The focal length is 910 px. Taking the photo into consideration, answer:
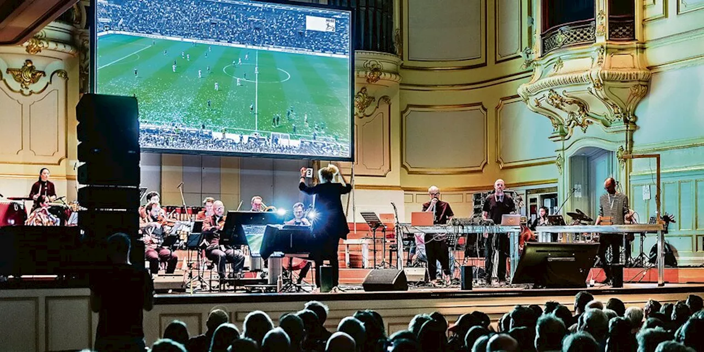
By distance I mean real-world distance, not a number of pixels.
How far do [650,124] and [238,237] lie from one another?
6.89 meters

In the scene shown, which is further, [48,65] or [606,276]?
[48,65]

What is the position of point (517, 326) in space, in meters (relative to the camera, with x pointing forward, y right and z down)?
(4.16, 0.75, 0.69)

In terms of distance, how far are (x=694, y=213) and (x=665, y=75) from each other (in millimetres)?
2018

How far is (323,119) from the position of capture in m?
13.1

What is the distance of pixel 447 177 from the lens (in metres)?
16.2

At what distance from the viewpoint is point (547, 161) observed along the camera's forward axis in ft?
48.2

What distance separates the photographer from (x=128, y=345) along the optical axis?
4.36 meters

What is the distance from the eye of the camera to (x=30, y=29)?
5922 millimetres

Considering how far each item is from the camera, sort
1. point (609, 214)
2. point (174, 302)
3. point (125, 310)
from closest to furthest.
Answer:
point (125, 310) → point (174, 302) → point (609, 214)

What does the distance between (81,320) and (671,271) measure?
745 cm

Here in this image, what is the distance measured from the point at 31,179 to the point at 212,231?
15.3 feet

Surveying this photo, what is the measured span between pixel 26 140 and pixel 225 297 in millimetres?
7791

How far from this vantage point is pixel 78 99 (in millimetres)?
13500

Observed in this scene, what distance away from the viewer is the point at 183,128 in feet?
40.2

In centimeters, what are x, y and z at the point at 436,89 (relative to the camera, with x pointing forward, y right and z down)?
(1631, 152, -154)

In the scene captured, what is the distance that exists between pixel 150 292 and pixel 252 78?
8246 mm

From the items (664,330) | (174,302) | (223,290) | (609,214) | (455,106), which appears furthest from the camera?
(455,106)

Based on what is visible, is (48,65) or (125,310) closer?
(125,310)

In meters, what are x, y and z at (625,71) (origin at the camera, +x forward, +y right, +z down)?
(13.05, 3.91, -1.50)

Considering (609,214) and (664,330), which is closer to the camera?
(664,330)

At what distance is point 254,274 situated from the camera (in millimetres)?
11000

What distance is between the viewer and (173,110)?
12.2 m
